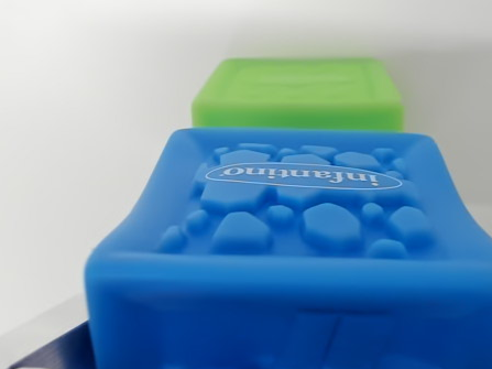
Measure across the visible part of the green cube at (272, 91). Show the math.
Physical span ≈ 5.4 cm
Edges: (201, 90), (400, 95)
Span in pixels = √((400 - 201)² + (95 - 90)²) = 199 px
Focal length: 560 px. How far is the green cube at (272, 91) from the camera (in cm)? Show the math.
Depth = focal length · physical span / span in pixels = 560 · 5.4 / 199 = 15.2 cm
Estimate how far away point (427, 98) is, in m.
0.196
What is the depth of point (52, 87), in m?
0.196
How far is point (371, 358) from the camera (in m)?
0.075
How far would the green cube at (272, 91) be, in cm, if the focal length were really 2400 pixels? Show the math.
Depth = focal length · physical span / span in pixels = 2400 · 5.4 / 199 = 65.1 cm
